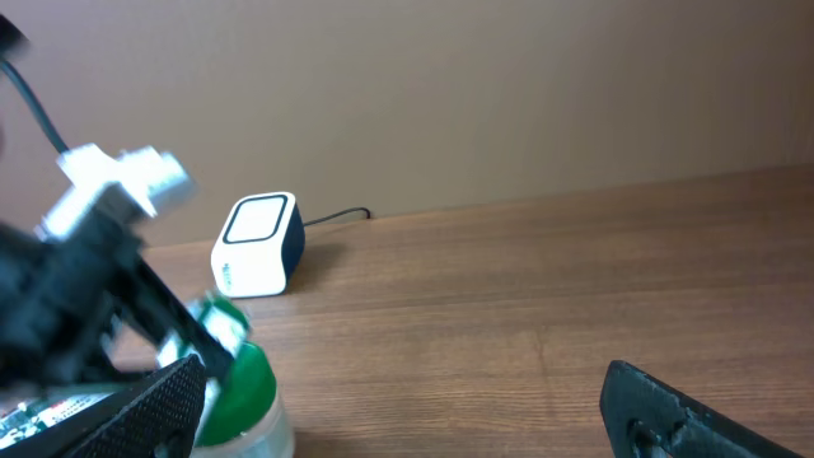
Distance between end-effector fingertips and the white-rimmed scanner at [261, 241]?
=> I'd put it at 423 millimeters.
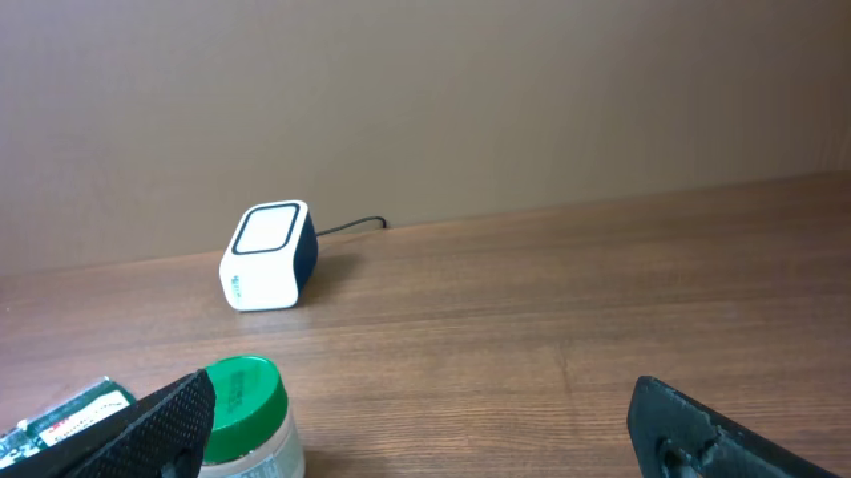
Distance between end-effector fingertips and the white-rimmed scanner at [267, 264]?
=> I'd put it at 415 millimeters.
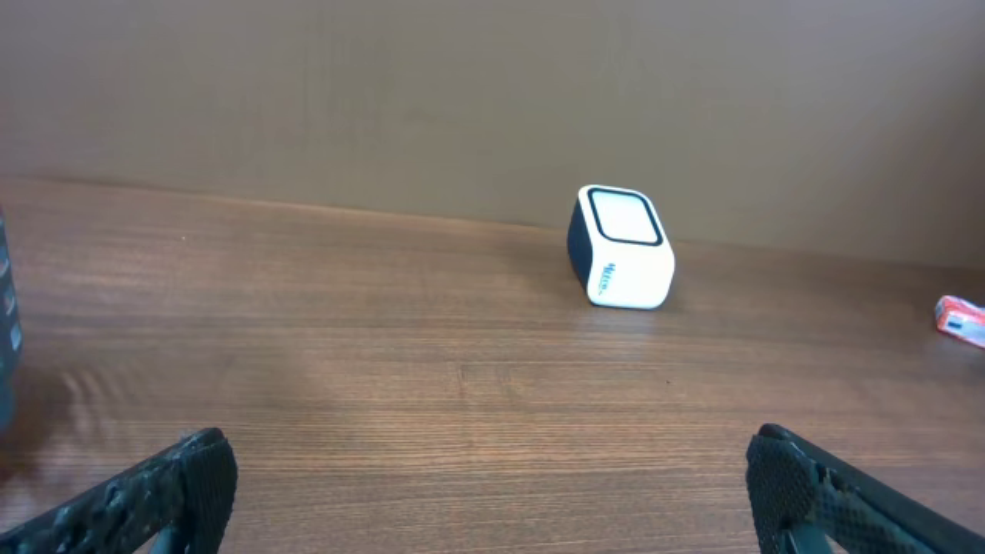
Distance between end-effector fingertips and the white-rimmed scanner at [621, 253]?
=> I'd put it at 414 millimeters.
